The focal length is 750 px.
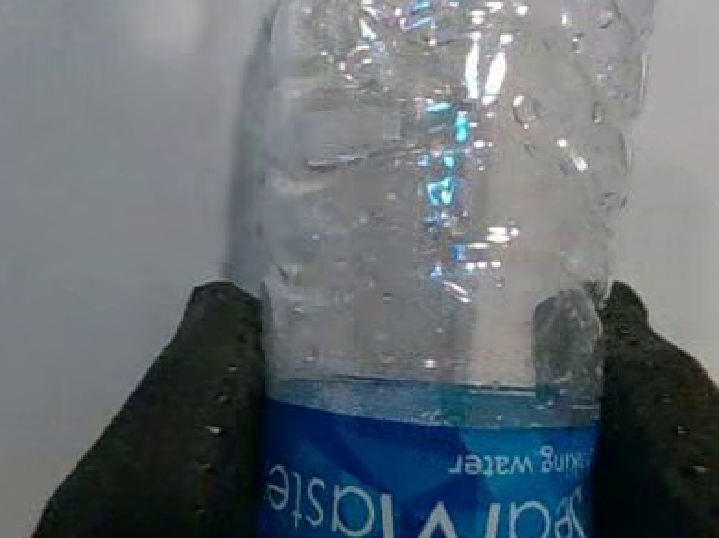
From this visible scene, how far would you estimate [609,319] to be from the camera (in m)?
0.084

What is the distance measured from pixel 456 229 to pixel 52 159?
0.163 ft

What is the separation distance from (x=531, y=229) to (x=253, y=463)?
36 millimetres

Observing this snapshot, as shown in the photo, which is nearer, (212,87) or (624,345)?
(624,345)

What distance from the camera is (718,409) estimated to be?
0.071m

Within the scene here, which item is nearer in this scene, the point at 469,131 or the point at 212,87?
the point at 469,131

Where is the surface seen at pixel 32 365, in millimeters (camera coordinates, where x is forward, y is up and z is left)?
(87, -11, 38)

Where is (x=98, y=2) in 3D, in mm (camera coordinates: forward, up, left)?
(93, 34, 33)

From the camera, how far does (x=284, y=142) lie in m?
0.085

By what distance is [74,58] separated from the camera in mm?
91

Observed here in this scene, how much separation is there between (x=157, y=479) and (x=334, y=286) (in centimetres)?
2.5

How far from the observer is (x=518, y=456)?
6.7cm

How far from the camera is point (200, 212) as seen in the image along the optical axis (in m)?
0.100

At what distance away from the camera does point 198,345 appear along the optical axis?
0.077 m

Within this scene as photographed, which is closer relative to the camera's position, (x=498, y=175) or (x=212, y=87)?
(x=498, y=175)

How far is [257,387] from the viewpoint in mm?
75

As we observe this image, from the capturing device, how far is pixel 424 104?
0.250 ft

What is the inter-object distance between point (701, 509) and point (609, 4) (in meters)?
0.054

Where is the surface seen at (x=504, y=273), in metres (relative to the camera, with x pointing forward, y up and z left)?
(0.074, 0.000, -0.014)
